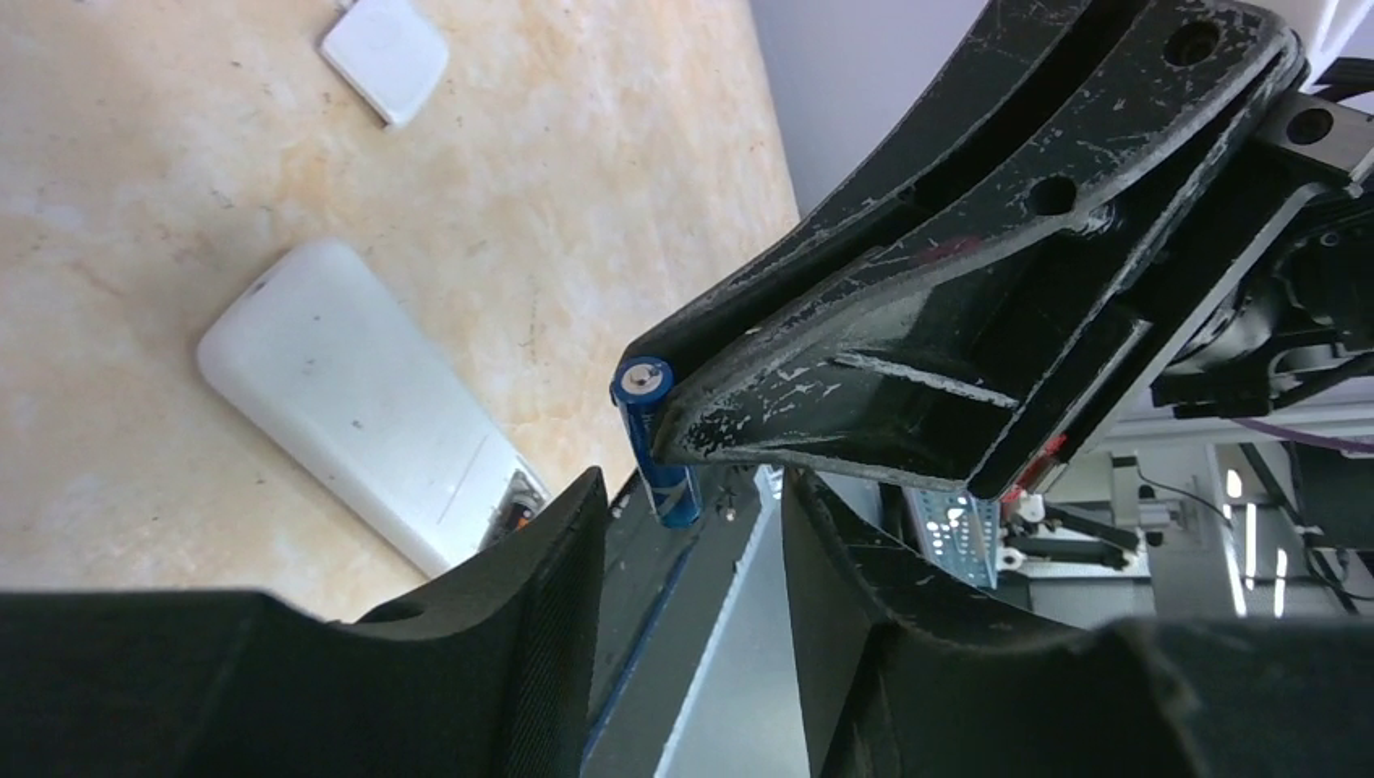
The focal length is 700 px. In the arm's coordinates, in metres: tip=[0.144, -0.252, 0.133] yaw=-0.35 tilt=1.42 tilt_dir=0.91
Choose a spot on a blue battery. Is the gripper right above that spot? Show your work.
Blue battery: at (642, 384)
Where the gripper would land: (698, 479)
Error right in the image ≈ -0.037 m
Error up in the image ≈ 0.008 m
Image right, in the arm's axes = (cos(yaw), sin(yaw)) = (cos(-0.35), sin(-0.35)) = (0.939, -0.343)
Image up, in the arm's axes = (-sin(yaw), cos(yaw)) = (0.343, 0.939)
Move = error right × image right + error up × image up = -0.037 × (0.939, -0.343) + 0.008 × (0.343, 0.939) = (-0.032, 0.020) m
Target = tip + move = (0.144, -0.252) + (-0.032, 0.020) = (0.112, -0.232) m
Distance to move = √((-0.032)² + 0.020²) = 0.038 m
Lined up (within 0.02 m)? 0.038 ≥ 0.02, so no
